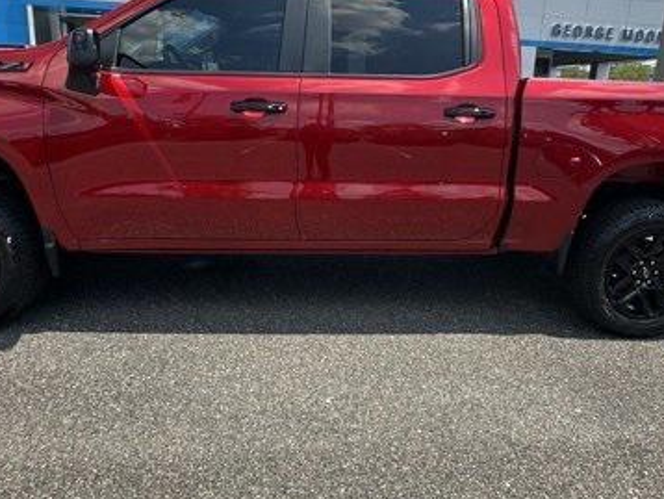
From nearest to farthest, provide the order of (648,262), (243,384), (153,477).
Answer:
(153,477)
(243,384)
(648,262)

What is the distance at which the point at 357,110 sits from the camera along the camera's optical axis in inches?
115

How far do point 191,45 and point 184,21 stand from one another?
5.4 inches

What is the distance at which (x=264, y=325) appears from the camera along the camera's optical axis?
3.36 metres

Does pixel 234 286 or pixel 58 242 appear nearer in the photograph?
pixel 58 242

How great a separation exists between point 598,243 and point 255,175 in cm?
198

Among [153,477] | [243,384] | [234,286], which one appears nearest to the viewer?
[153,477]

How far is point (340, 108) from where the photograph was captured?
2.91 meters

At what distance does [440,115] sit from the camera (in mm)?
2924

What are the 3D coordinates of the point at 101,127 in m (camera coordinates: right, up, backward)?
(-1.17, 0.64, -2.92)

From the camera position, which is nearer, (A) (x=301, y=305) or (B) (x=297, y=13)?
(B) (x=297, y=13)

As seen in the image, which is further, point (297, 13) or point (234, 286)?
point (234, 286)

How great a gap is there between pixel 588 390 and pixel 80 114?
289cm

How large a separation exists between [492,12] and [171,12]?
1773 mm

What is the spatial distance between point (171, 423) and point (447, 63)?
2.22 meters

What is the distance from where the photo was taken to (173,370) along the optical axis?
2.89 metres

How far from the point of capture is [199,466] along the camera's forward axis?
88.0 inches

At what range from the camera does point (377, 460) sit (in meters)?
2.28

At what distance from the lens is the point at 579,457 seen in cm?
232

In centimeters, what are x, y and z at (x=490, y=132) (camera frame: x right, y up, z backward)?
(86, 64, -296)

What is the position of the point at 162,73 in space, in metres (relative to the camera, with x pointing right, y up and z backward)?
(-0.87, 0.92, -2.90)

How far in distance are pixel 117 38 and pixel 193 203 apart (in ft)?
3.07

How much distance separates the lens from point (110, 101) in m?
2.89
